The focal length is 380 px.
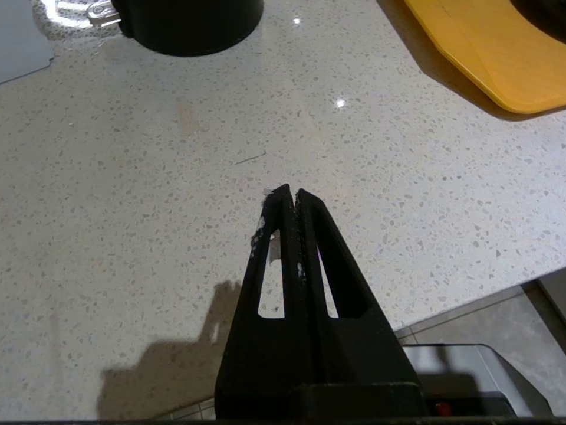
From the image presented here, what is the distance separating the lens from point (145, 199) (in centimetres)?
27.7

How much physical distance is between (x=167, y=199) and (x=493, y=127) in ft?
0.869

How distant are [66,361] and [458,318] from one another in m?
1.096

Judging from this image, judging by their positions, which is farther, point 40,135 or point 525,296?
point 525,296

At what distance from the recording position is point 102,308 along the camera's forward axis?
0.241 metres

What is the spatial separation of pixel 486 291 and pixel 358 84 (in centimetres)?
19.2

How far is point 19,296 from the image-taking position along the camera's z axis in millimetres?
242

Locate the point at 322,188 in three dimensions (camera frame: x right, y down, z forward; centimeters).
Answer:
(2.9, -1.9, 28.9)

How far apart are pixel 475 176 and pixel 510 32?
0.161m

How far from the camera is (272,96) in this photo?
0.324m

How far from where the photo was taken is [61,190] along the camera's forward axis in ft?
0.909

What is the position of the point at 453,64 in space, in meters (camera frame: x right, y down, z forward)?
(0.137, -0.120, 0.320)

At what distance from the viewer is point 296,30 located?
361 millimetres

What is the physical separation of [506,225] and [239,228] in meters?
0.190

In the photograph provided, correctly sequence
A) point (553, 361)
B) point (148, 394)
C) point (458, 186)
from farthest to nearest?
1. point (553, 361)
2. point (458, 186)
3. point (148, 394)

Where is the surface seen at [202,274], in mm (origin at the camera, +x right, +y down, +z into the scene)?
(-54, 41, 255)

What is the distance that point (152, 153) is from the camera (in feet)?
0.967

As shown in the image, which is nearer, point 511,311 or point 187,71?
point 187,71

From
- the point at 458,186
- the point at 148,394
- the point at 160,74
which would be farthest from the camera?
the point at 160,74

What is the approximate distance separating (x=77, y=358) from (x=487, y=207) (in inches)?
11.67

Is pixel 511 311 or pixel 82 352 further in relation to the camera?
pixel 511 311

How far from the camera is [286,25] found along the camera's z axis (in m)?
0.363

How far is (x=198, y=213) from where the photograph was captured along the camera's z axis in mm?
275
